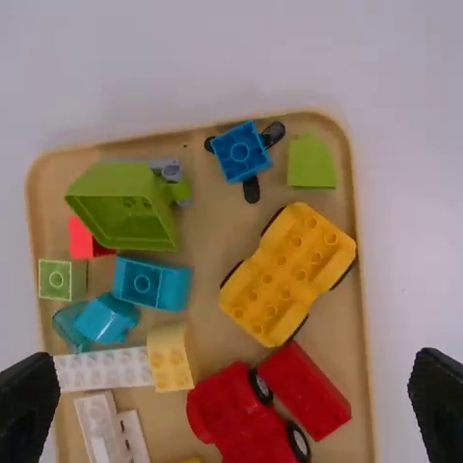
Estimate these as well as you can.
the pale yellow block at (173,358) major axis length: 5.0 cm
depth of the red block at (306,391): 26.0 cm
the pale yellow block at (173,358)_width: 3.4 cm
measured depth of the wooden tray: 26.8 cm
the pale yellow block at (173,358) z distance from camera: 28.2 cm
